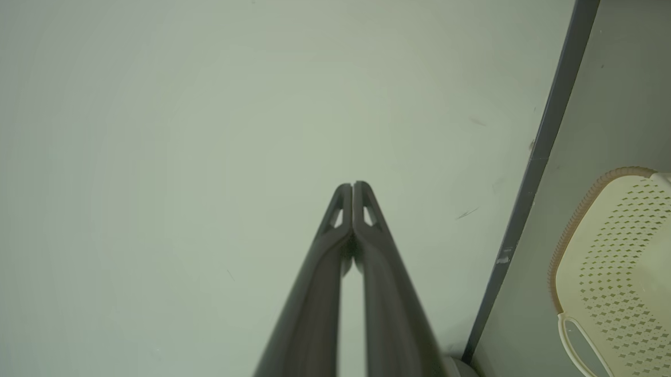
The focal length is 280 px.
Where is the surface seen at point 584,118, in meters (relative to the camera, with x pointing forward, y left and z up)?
(0.522, -0.470, 0.133)

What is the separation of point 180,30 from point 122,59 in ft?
0.34

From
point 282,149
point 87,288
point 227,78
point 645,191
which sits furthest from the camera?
point 87,288

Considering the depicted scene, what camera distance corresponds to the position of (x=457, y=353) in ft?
3.89

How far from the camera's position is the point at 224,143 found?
0.53 m

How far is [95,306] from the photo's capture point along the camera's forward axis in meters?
0.73

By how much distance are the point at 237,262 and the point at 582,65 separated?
32.78 inches

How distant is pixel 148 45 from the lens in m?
0.43

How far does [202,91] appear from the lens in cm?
47.7

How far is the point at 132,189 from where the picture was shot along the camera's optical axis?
555 mm

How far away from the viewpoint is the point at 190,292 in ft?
2.44

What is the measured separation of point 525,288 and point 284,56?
820 millimetres

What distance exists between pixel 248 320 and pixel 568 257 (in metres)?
0.80

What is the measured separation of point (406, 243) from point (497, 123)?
0.37m

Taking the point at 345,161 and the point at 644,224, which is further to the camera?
the point at 345,161

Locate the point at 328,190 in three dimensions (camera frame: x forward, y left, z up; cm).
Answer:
(63.0, 1.4, -0.6)

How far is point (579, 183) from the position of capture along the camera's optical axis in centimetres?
55.2

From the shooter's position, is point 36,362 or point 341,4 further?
point 36,362

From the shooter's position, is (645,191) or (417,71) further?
(417,71)

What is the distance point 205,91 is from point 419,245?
620mm

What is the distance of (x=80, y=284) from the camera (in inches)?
26.47

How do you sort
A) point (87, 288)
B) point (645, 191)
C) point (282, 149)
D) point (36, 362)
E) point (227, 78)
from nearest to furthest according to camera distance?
point (645, 191)
point (227, 78)
point (282, 149)
point (87, 288)
point (36, 362)

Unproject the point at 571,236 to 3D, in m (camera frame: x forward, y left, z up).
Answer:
(0.414, -0.348, -0.071)
